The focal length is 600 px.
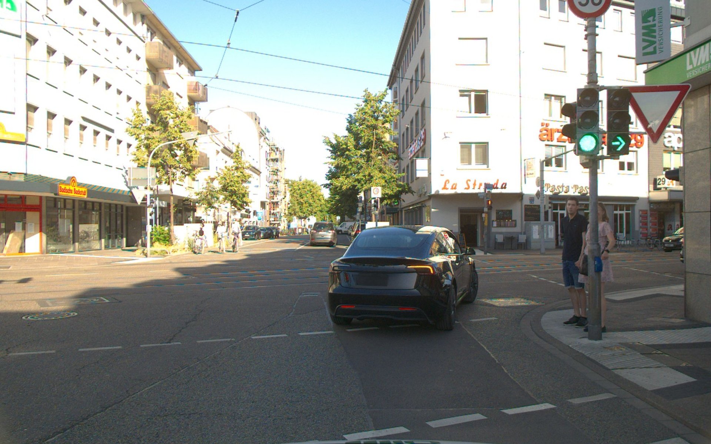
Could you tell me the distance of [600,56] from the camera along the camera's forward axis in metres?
7.85

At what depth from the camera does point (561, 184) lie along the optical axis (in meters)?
38.4

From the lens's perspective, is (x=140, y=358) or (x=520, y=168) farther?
(x=520, y=168)

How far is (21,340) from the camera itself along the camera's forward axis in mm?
7514

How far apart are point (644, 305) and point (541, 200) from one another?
932 inches

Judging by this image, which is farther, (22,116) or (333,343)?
(22,116)

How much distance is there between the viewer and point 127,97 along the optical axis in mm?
39610

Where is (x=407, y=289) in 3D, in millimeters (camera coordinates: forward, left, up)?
(7823, -609, -885)

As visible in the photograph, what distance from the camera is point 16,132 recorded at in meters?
26.3

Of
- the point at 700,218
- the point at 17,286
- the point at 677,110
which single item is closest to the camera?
the point at 677,110

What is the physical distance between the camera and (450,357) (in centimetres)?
672

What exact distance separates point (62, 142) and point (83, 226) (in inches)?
390

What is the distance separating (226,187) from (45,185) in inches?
1249

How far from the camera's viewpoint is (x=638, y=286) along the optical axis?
13.8m

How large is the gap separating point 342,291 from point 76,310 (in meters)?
4.89

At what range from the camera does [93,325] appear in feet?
28.0

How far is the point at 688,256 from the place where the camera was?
9.01m

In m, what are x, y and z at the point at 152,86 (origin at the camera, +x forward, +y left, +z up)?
(43.56, 15.19, 9.14)

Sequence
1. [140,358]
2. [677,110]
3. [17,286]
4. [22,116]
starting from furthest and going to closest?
[22,116] > [17,286] > [677,110] > [140,358]

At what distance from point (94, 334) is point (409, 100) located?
4314 centimetres

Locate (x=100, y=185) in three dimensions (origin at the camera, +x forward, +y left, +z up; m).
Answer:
(35.19, 15.32, 1.86)

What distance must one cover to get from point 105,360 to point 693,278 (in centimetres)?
820

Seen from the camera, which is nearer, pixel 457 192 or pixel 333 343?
pixel 333 343
